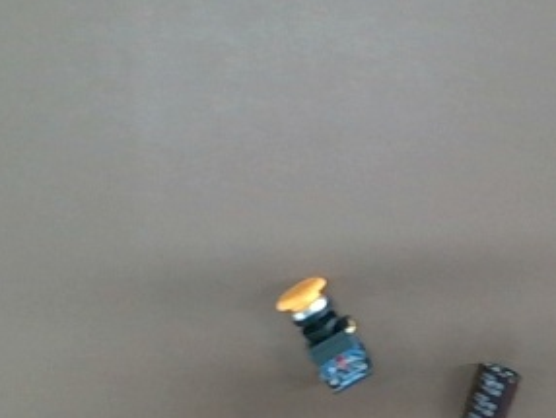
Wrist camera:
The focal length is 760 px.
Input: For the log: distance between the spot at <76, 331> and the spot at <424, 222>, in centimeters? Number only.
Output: 27.1
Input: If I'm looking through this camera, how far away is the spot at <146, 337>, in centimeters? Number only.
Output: 56.6
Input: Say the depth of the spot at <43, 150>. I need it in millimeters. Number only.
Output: 556
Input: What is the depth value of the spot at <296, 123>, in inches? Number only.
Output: 21.6
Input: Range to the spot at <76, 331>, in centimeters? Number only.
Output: 56.8
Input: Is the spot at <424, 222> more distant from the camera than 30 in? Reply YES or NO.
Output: NO
